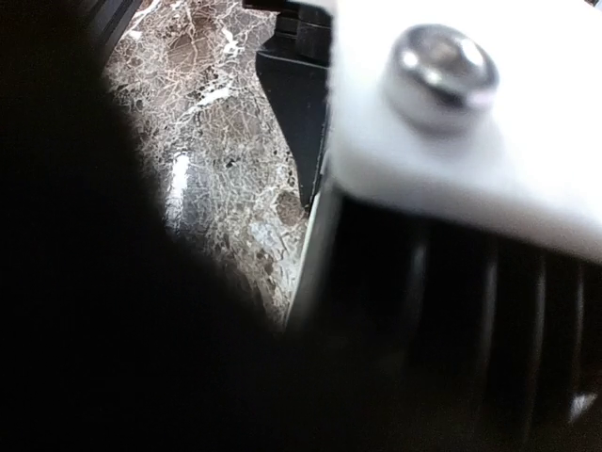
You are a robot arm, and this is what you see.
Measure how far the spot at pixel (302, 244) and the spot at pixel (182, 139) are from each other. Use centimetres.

8.1

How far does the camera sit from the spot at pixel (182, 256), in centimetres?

13.6

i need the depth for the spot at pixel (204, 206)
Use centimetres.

14.4

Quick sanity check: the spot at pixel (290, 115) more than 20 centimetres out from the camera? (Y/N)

N.

